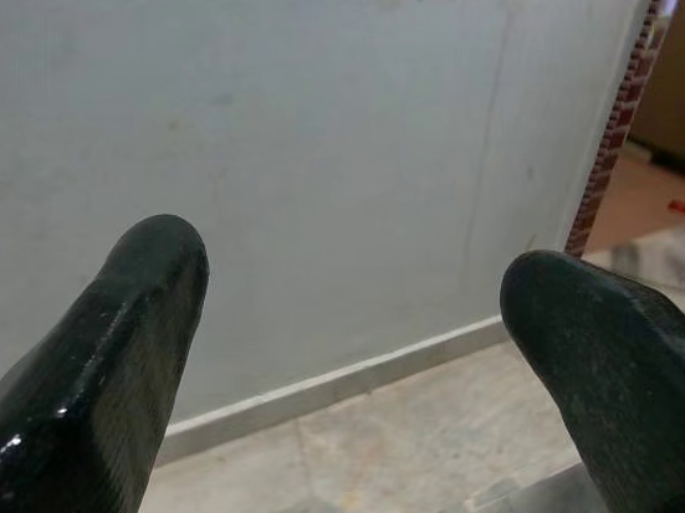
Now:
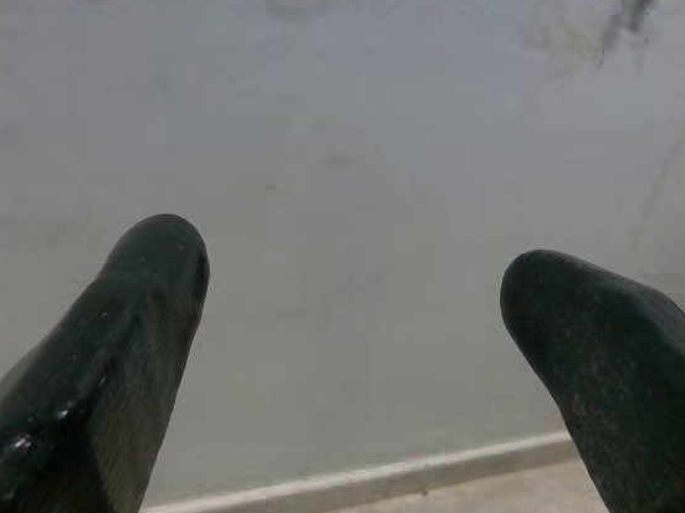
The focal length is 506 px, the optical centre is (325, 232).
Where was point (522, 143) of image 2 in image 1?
[375, 67]
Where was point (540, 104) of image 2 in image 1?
[381, 34]
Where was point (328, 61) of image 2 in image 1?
[202, 17]
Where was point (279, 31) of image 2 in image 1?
out of view
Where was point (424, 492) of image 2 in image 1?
[369, 392]
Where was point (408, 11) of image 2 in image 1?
out of view
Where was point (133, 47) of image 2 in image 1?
[42, 22]
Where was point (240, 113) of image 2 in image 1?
[139, 67]
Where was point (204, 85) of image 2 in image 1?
[105, 47]
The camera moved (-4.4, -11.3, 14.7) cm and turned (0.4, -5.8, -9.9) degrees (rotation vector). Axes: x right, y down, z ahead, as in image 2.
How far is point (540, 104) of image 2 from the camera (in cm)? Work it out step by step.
Match in image 1: (381, 34)
Lens distortion: small
Without the rotation = (381, 34) rotated by (-0.4, 5.8, 9.9) degrees = (467, 51)
Disparity in x = 467 − 540 = -73 px
Pixels from centre = 467 − 325 = 142 px
Depth = (focal length × move right − pixels from centre × move ahead) ÷ disparity = (506 × (-4.4) − 142 × 14.7) ÷ (-73) = (-2226.4 − 2087.4) ÷ (-73) = -4313.8 ÷ (-73) = 59.1 cm
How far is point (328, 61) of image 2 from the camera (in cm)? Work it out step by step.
Match in image 1: (202, 17)
Lens distortion: small
Without the rotation = (202, 17) rotated by (-0.4, 5.8, 9.9) degrees = (293, 11)
Disparity in y = 11 − 61 = -50 px
Pixels from centre = 11 − 232 = -221 px
Depth = (focal length × move down − pixels from centre × move ahead) ÷ disparity = (506 × (-11.3) − (-221) × 14.7) ÷ (-50) = (-5717.8 − (-3248.7)) ÷ (-50) = -2469.1 ÷ (-50) = 49.4 cm
